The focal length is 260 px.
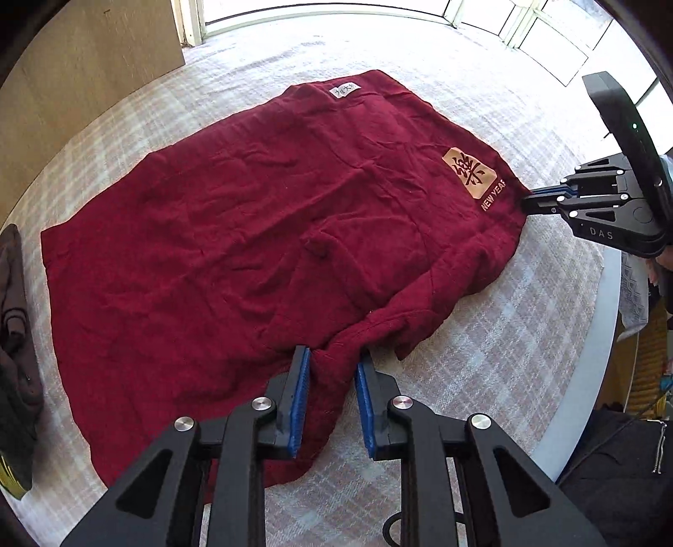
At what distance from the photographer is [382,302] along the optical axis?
136mm

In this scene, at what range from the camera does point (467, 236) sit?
6.10 inches

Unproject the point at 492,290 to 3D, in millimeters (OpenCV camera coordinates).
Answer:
(113, 3, 159)

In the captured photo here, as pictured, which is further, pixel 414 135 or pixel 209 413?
pixel 414 135

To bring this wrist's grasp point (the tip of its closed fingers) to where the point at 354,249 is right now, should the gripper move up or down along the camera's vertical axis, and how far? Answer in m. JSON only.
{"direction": "up", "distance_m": 0.054}

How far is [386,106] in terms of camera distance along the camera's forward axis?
0.193m

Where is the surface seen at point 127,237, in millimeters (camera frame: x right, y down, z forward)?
(-139, -32, 133)

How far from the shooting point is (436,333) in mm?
144

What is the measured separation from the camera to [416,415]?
7.1cm

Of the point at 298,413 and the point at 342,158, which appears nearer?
the point at 298,413

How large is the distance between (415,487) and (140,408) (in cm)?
14.3

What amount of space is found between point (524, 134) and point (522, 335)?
1.068 ft

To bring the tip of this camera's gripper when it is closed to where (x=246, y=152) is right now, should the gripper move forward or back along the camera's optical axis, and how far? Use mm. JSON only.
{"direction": "forward", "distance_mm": 30}

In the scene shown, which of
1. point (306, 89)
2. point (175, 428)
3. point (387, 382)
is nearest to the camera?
point (175, 428)

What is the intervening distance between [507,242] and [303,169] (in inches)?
6.27

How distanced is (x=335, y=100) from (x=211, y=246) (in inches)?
6.55

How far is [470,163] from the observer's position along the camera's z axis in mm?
183

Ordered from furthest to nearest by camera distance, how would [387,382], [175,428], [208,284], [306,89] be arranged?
[306,89] → [208,284] → [387,382] → [175,428]

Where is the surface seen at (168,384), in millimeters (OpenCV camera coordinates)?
(-88, 53, 111)

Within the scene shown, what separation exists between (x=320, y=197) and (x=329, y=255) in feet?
0.128

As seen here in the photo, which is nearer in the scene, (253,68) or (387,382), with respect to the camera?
(387,382)

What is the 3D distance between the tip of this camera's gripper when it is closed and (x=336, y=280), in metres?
0.039

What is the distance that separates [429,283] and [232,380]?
115 millimetres

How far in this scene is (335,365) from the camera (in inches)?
4.40

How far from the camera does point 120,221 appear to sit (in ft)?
0.439

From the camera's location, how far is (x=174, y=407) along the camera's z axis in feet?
0.357

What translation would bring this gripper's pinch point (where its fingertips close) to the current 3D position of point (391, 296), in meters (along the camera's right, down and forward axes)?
(0.032, -0.029, 0.007)
